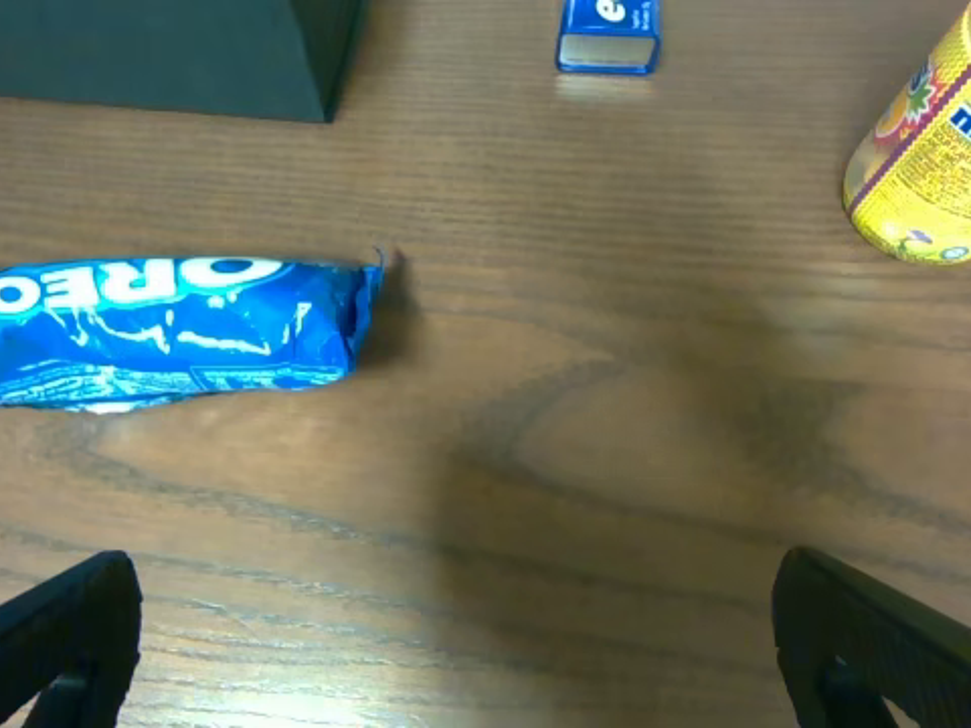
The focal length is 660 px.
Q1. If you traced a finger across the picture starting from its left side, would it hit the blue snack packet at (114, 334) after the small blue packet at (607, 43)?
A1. No

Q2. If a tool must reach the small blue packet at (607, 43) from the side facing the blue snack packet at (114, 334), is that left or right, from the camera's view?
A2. Left

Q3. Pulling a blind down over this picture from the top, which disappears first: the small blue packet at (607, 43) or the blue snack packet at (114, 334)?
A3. The small blue packet

